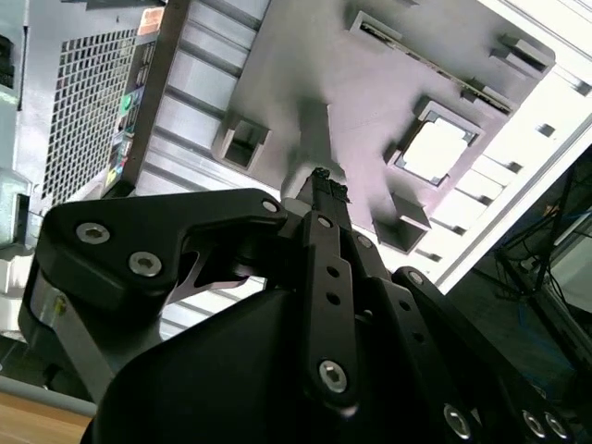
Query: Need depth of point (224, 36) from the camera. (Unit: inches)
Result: 11.5in.
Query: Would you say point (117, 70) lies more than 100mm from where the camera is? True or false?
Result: True.
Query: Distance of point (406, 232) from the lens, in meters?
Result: 0.352m.
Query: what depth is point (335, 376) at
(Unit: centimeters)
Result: 6.5cm.
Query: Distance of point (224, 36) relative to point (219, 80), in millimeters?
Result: 35mm.
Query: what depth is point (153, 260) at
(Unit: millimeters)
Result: 74mm.
